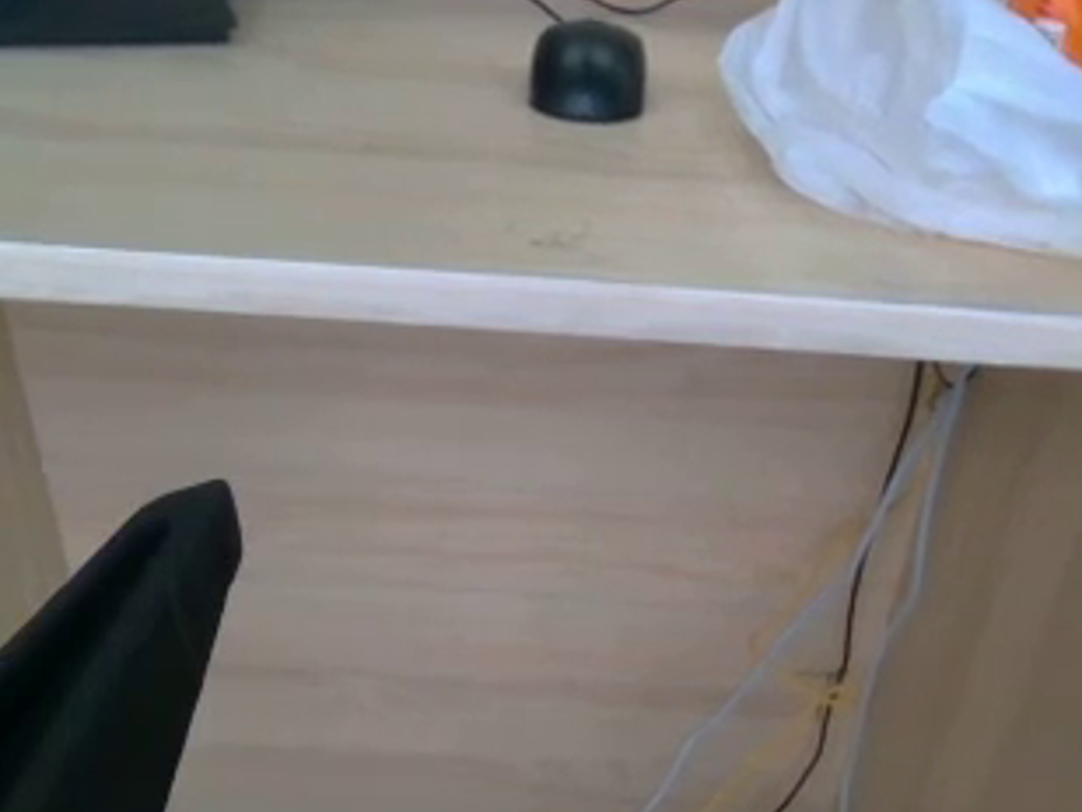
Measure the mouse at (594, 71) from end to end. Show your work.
True span ≈ 4.9 cm
Edge pixels: (533, 71), (646, 71)
Span in the image = 646 - 533 = 113 px
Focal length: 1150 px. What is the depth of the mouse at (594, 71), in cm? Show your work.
Depth = focal length · true span / span in the image = 1150 · 4.9 / 113 = 49.9 cm
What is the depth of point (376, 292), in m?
0.38
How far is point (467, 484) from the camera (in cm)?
95.0
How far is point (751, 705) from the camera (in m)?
1.08
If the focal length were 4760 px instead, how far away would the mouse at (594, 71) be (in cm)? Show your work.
Depth = focal length · true span / span in the image = 4760 · 4.9 / 113 = 206.4 cm
